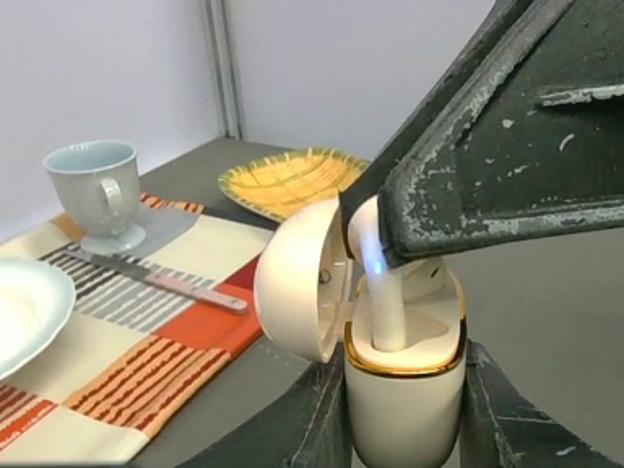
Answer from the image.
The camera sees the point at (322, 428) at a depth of 9.4 centimetres.
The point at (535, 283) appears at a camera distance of 56.8 centimetres.
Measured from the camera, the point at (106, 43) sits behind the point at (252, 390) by 35.9 centimetres.
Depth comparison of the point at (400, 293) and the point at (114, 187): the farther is the point at (114, 187).
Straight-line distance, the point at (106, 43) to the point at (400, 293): 80.6 centimetres.
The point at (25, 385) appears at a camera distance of 49.9 centimetres.
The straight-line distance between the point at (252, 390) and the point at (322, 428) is 39.3 centimetres.
